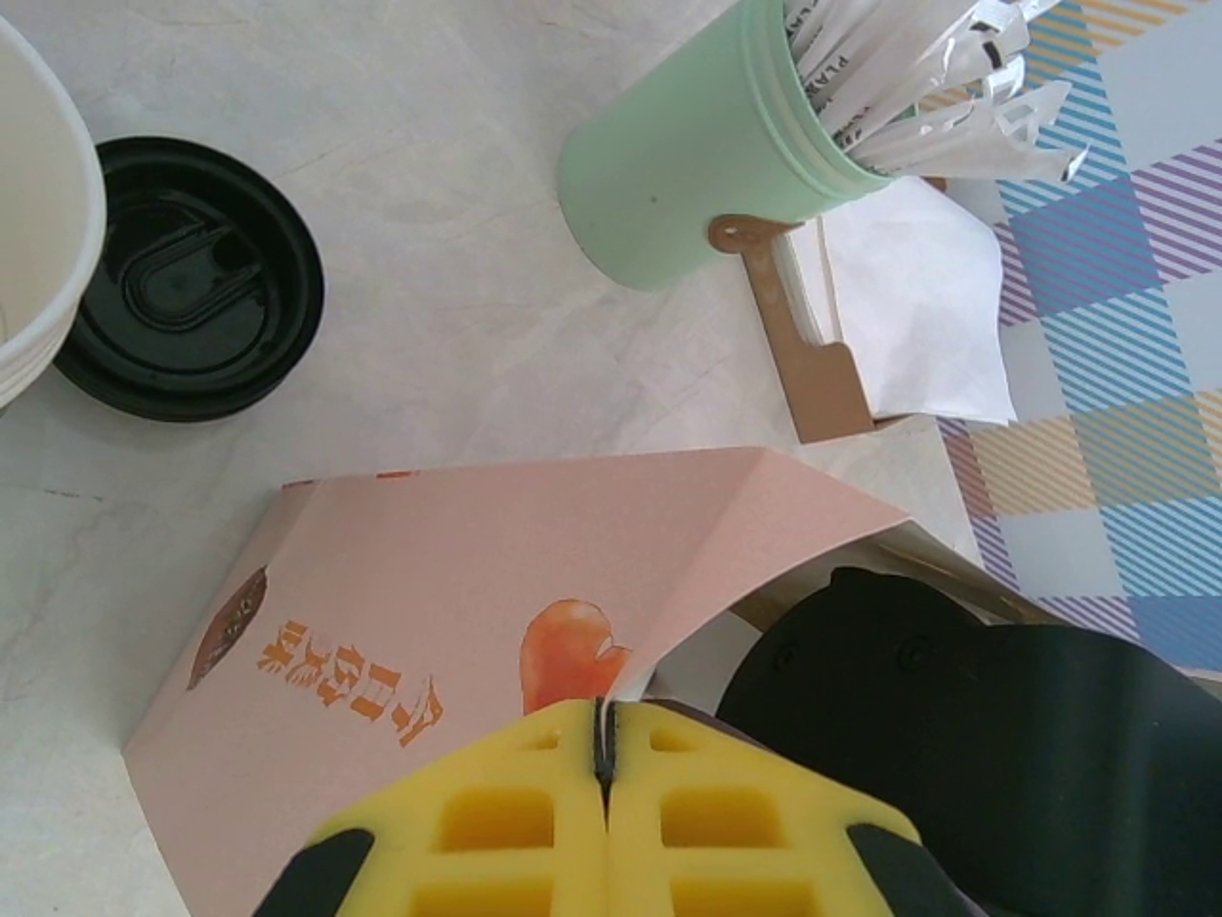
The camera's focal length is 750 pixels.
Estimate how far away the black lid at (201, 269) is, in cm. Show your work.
Physical size ≈ 9.4 cm
Endpoints: (172, 421), (224, 154)
Apparent size = √((224 - 172)² + (421 - 154)²) = 272 px
Depth = focal length · physical size / apparent size = 750 · 9.4 / 272 = 25.9 cm
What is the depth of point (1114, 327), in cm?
59.5
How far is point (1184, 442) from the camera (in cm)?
59.0
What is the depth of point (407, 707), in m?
0.147
